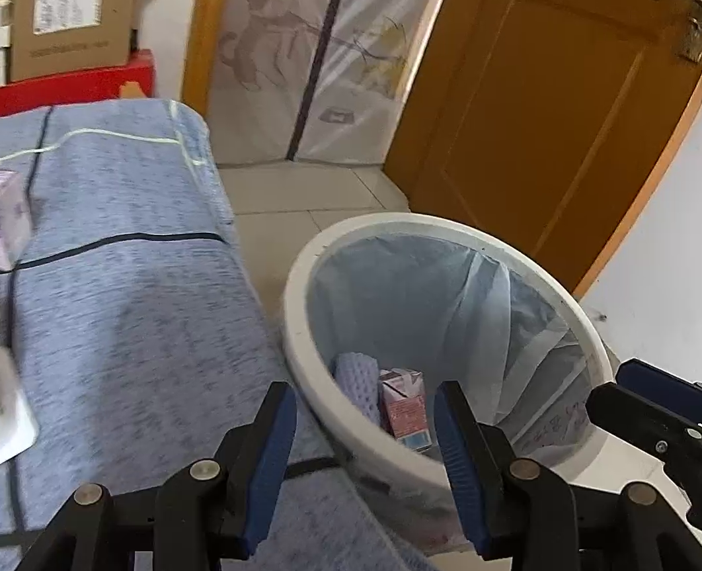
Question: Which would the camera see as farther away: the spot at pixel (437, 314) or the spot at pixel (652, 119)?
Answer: the spot at pixel (652, 119)

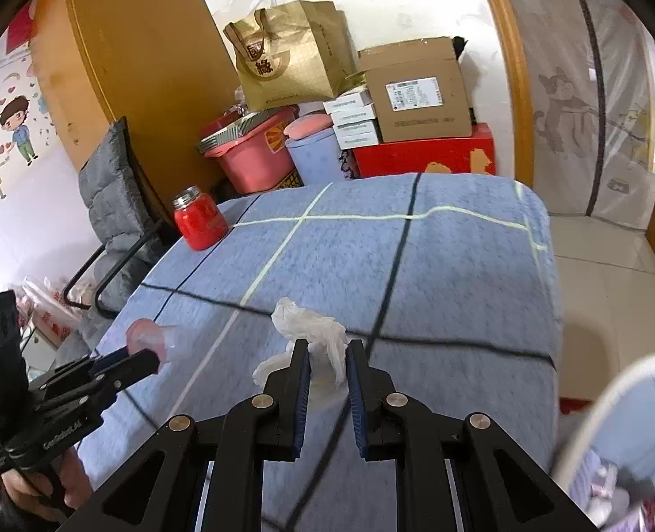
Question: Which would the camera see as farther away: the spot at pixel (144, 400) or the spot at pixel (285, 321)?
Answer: the spot at pixel (144, 400)

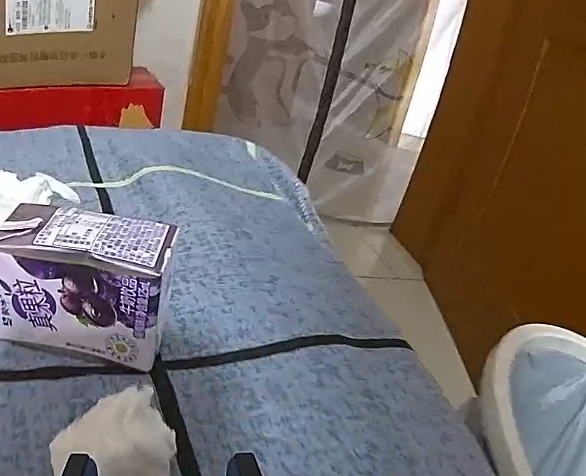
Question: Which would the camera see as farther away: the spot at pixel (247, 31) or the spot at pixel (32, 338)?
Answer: the spot at pixel (247, 31)

